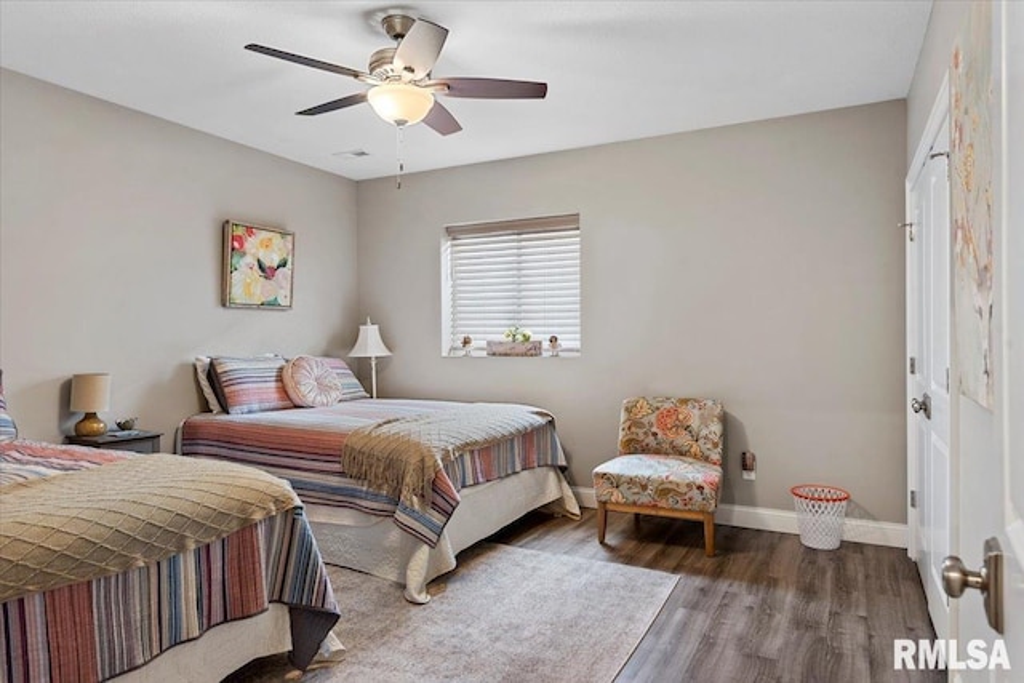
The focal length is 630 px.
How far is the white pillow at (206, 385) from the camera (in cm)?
409.8
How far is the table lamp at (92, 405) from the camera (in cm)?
333.8
